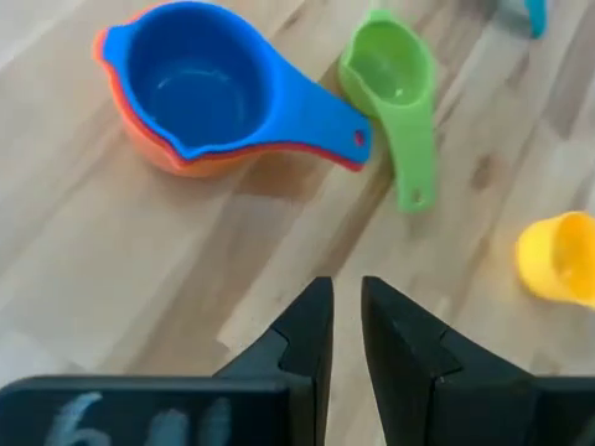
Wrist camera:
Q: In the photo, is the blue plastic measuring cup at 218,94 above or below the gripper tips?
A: Above.
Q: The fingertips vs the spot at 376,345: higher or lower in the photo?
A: Higher.
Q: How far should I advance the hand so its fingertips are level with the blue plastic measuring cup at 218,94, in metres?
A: Roughly 0.153 m.
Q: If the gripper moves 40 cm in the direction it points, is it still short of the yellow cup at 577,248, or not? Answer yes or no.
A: No.
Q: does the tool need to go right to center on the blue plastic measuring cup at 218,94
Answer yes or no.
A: No.
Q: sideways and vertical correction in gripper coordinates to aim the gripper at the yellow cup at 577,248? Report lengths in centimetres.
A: 20.9 cm right and 7.5 cm down.
